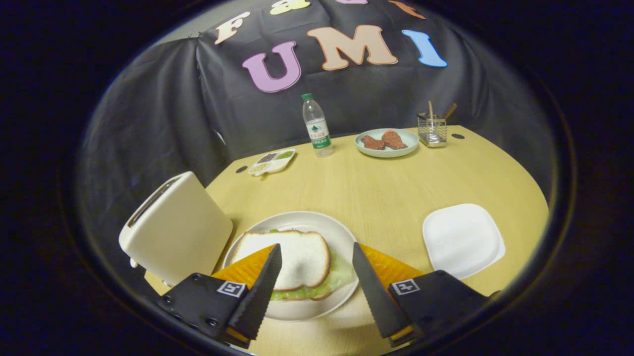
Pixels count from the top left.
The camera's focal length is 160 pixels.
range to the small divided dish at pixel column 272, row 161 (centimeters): 59.4
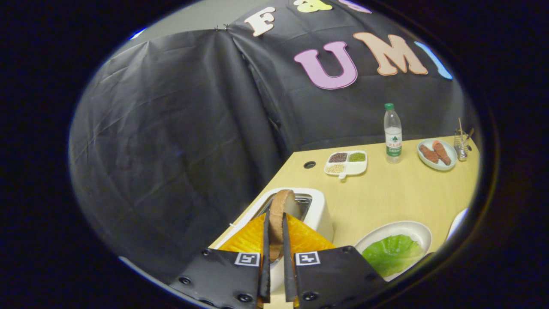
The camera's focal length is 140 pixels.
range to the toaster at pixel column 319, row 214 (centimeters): 17.1
